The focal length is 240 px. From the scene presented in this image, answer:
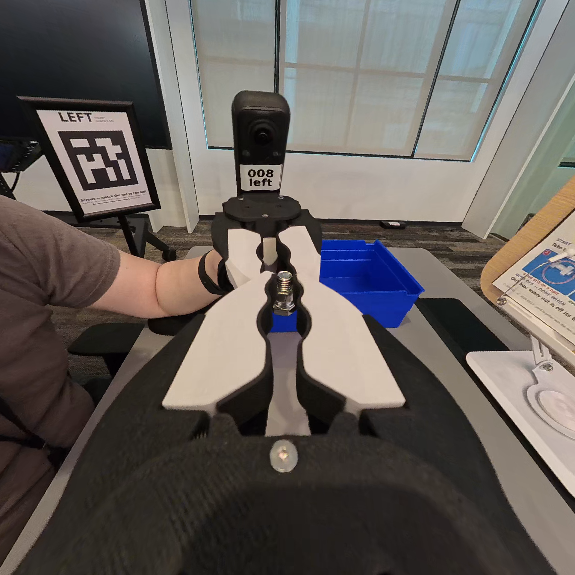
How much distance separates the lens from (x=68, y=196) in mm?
705

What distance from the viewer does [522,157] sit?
242.3 cm

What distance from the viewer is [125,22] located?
0.957m

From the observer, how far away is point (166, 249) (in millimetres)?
1976

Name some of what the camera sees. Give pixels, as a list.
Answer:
- large windows (358,78)

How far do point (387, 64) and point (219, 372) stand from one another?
320.5 centimetres

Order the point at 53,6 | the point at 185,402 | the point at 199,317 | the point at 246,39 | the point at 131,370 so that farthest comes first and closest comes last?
the point at 246,39
the point at 53,6
the point at 131,370
the point at 199,317
the point at 185,402

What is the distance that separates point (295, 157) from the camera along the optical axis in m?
2.602

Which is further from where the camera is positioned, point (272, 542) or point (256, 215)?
point (256, 215)

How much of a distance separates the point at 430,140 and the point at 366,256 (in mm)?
2903

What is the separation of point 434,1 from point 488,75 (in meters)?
0.855

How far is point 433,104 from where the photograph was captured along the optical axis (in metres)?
2.467

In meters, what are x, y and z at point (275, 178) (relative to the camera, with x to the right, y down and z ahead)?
(-0.011, -0.106, 0.234)

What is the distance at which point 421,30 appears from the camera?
215.3 centimetres

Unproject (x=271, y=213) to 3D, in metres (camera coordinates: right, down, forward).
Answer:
(-0.015, -0.068, 0.220)

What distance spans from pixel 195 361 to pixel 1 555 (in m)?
0.443

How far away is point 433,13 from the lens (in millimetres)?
2099

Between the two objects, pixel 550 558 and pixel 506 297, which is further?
pixel 506 297
